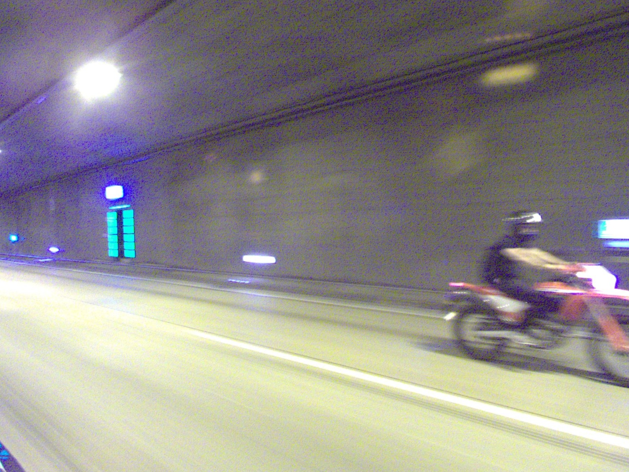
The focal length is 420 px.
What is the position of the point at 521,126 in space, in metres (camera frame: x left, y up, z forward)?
(-4.02, 2.07, 8.11)

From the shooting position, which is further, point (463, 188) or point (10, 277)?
point (10, 277)

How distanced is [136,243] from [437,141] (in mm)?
14540

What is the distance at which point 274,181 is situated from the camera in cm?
1277

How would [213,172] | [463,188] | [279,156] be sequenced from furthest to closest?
1. [213,172]
2. [279,156]
3. [463,188]

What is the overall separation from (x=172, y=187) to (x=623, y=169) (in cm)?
1447

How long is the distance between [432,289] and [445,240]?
4.21 metres

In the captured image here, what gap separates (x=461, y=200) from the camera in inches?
351

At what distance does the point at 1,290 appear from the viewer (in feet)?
40.4

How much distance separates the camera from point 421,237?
9575 mm

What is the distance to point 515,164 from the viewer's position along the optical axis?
817cm

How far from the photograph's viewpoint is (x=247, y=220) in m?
13.6

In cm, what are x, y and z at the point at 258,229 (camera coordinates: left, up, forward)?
(178, 20, 1332)

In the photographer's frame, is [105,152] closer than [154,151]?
No

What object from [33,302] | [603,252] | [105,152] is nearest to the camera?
[603,252]

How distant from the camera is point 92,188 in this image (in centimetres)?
2215

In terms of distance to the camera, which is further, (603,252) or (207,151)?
(207,151)

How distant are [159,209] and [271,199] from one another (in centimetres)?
690

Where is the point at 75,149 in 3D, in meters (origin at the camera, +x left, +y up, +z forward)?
(10.43, 3.66, 18.39)

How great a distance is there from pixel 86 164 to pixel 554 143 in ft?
69.2

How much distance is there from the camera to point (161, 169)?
17226 millimetres

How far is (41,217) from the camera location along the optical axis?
93.2 ft

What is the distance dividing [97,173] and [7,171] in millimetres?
6875
